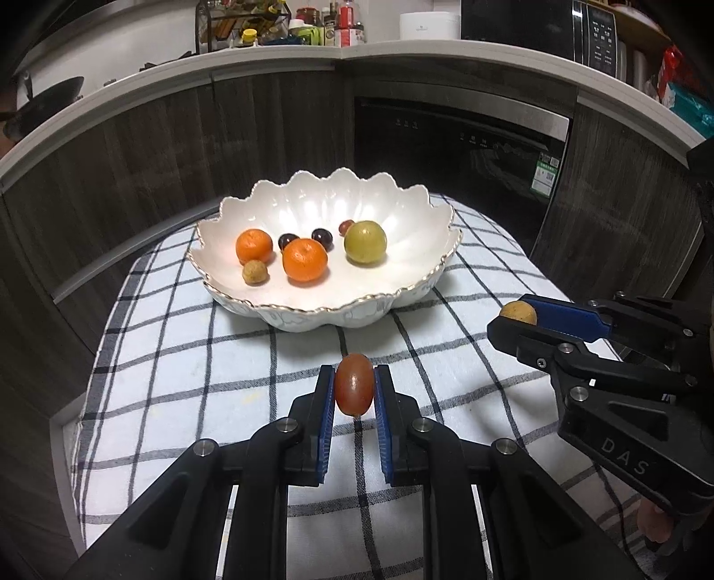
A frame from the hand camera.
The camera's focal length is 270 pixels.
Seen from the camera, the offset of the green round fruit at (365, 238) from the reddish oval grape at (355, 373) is 1.2 centimeters right, 9.9 centimeters up and 17.1 centimeters forward.
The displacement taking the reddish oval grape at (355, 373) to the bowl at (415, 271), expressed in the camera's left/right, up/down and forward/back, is 6.5 centimeters right, 6.5 centimeters up and 17.4 centimeters forward.
